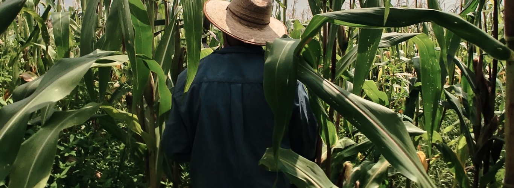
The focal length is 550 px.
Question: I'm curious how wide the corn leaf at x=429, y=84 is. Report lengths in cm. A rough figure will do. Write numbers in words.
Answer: six centimetres

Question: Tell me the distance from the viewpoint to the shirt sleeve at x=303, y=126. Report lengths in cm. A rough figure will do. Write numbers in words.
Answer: two hundred nine centimetres

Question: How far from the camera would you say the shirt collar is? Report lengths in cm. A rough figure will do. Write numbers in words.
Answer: two hundred eight centimetres

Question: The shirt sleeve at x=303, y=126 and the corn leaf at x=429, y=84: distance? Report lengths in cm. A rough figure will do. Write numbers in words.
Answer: forty-nine centimetres

